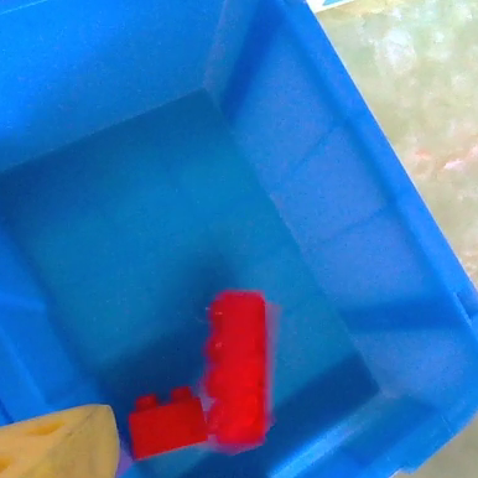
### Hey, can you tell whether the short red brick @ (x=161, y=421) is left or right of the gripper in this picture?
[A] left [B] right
[A]

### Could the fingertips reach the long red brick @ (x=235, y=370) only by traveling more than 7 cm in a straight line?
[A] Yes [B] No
[A]

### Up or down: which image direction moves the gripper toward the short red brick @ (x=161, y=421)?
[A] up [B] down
[B]

